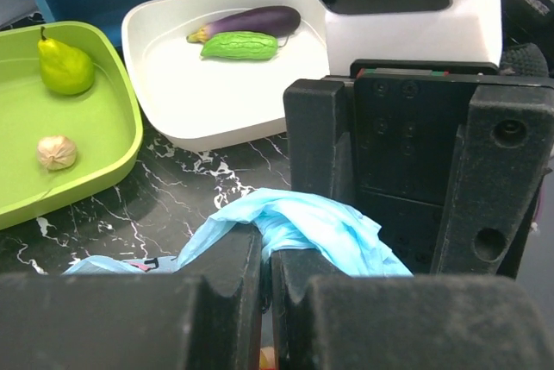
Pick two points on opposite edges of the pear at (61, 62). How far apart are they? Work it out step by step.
Actual size ≈ 7.0 cm
Edges: (47, 86), (72, 47)
Size in the image = √((72 - 47)² + (86 - 47)²) = 46 px
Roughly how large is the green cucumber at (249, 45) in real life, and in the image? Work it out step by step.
Actual size ≈ 12.4 cm
Edges: (204, 45), (277, 45)
Size in the image = 277 - 204 = 73 px
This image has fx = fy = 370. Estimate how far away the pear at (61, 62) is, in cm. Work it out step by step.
Depth = focal length × actual size / size in the image = 370 × 7.0 / 46 = 56.3 cm
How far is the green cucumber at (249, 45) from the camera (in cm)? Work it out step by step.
Depth = focal length × actual size / size in the image = 370 × 12.4 / 73 = 62.8 cm
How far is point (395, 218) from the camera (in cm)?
15.3
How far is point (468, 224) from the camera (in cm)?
11.1
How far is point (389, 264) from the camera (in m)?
0.11
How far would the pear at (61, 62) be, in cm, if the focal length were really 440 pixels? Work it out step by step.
Depth = focal length × actual size / size in the image = 440 × 7.0 / 46 = 67.0 cm
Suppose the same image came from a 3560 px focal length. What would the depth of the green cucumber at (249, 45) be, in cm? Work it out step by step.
Depth = focal length × actual size / size in the image = 3560 × 12.4 / 73 = 604.7 cm
